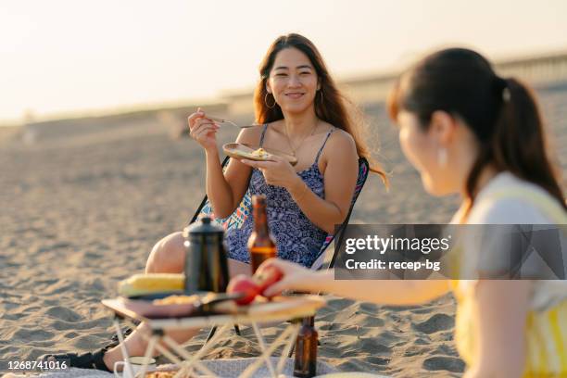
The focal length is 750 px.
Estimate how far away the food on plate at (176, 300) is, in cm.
229.3
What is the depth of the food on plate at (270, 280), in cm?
232.6
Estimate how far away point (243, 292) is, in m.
2.270
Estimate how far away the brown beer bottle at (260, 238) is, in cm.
266.0
